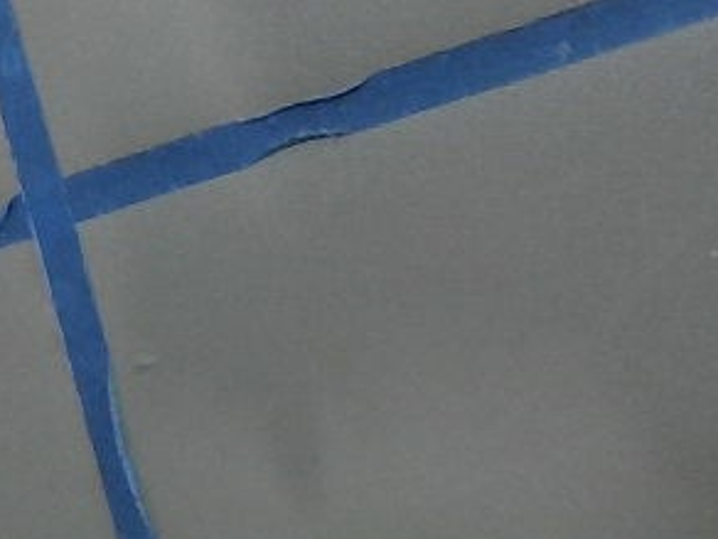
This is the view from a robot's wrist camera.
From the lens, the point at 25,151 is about 25 cm away.
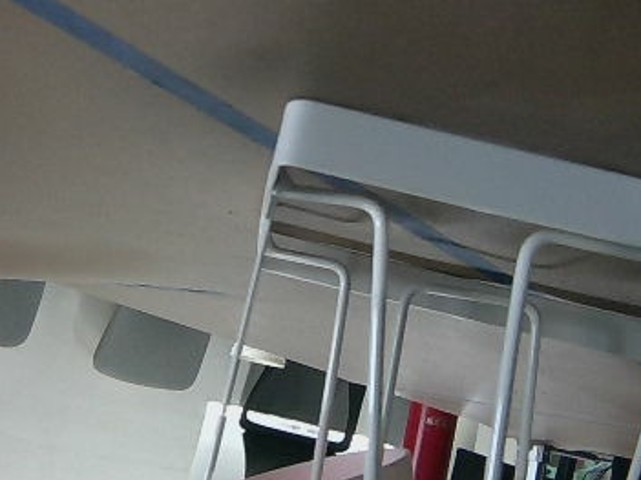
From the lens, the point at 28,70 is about 19 cm away.
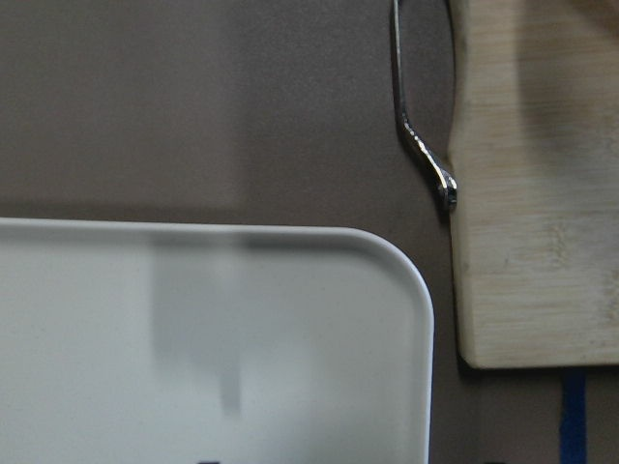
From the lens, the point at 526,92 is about 15 cm away.
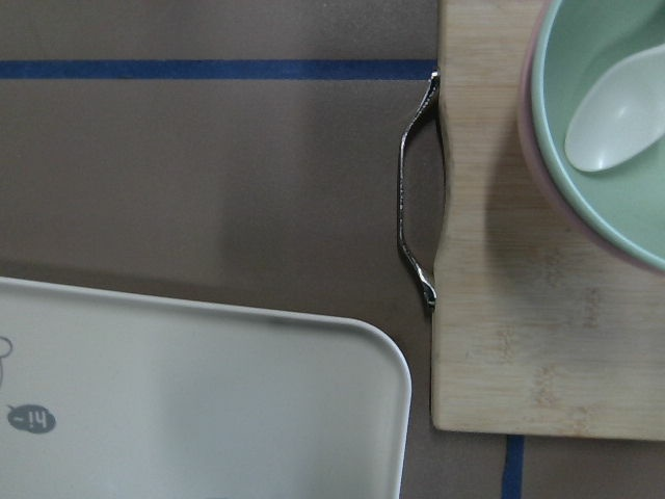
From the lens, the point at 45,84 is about 26 cm away.
